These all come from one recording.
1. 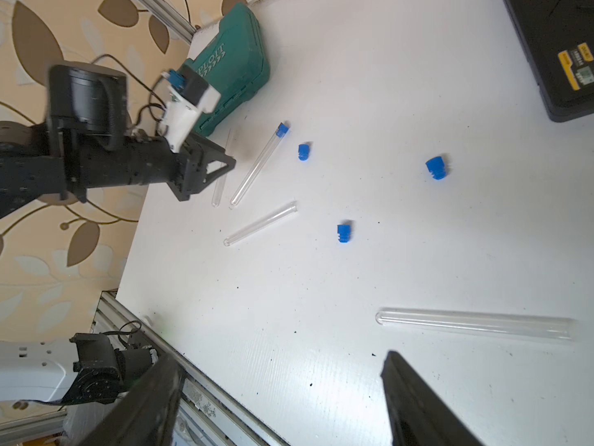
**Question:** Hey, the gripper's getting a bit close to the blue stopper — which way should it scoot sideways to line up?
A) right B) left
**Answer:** A

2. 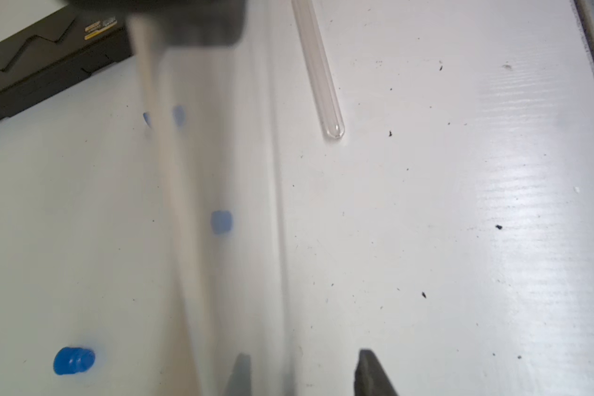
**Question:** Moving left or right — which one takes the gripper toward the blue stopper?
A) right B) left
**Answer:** B

